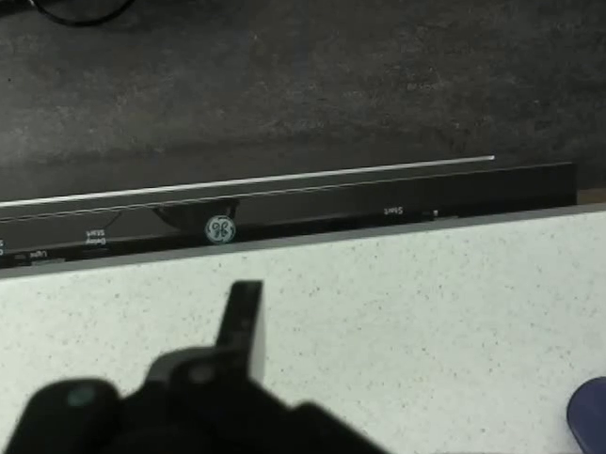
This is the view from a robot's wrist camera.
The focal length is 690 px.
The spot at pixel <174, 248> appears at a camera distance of 18.0 inches.
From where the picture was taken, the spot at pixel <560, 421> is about 19.1 inches away.
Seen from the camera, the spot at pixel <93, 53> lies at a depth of 47.5 inches.
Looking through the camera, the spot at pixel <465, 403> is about 18.6 inches away.
